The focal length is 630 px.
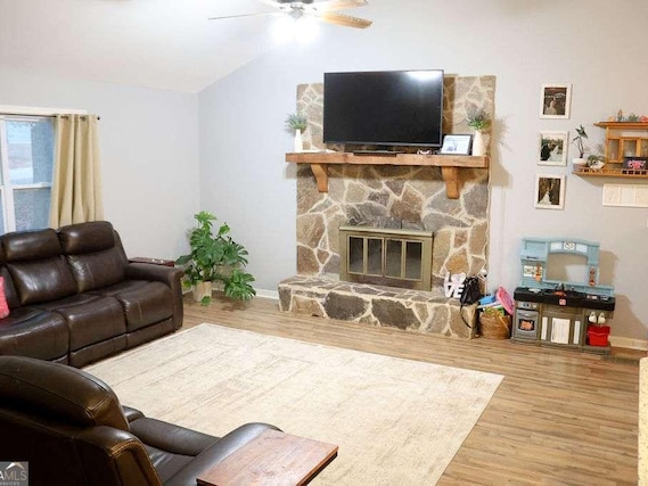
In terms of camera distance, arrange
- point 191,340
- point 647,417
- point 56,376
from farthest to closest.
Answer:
point 191,340, point 56,376, point 647,417

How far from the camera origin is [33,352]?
171 inches

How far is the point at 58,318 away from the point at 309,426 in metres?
2.07

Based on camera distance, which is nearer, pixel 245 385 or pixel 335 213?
pixel 245 385

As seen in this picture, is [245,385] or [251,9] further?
[251,9]

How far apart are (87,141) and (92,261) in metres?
1.12

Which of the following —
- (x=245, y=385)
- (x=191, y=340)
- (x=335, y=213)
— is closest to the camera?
(x=245, y=385)

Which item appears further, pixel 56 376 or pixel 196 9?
pixel 196 9

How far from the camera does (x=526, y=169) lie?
568cm

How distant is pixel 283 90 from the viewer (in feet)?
21.8

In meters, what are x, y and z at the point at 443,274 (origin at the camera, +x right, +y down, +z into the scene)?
(1.16, 0.31, 6.11)

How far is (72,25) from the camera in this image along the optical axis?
4886 millimetres

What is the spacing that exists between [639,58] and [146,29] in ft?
13.5

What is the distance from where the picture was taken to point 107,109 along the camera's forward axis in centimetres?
604

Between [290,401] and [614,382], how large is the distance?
2.40 meters

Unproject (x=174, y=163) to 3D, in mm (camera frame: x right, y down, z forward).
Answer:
(-1652, -883, 6931)

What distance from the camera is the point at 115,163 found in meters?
6.16

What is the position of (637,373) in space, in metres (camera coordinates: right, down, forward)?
(2.41, 1.01, 4.84)

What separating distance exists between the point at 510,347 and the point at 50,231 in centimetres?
403

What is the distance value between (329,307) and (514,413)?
2.45 metres

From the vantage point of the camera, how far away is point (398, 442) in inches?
145

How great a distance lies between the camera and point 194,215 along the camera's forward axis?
7284mm

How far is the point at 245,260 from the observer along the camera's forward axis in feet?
22.6
